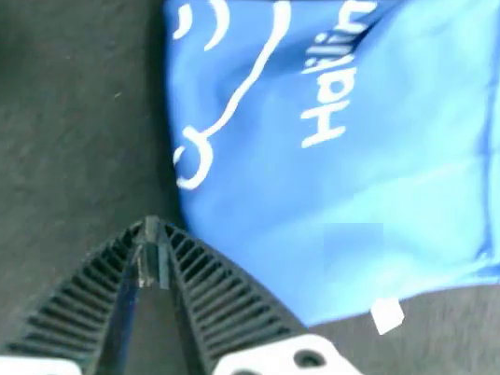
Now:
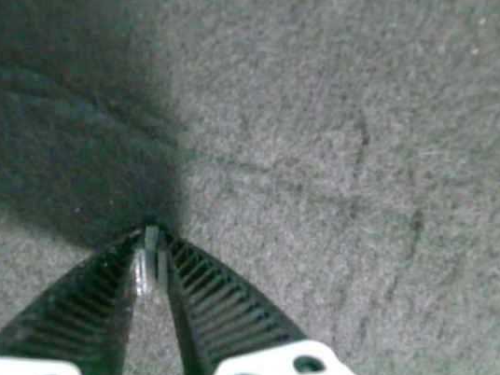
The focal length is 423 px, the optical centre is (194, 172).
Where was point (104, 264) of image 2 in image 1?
on the gripper
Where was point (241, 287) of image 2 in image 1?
on the gripper
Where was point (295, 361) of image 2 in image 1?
on the gripper
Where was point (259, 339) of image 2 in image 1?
on the gripper
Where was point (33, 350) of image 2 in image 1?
on the gripper
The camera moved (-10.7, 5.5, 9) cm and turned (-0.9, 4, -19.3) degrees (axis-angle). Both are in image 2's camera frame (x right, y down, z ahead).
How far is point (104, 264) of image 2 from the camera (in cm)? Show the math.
Match in image 1: it moves with the camera, so can't triangulate
Depth by eye: about 10.8 cm
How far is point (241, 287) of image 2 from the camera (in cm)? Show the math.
Match in image 1: it moves with the camera, so can't triangulate
Depth by eye: about 9.7 cm
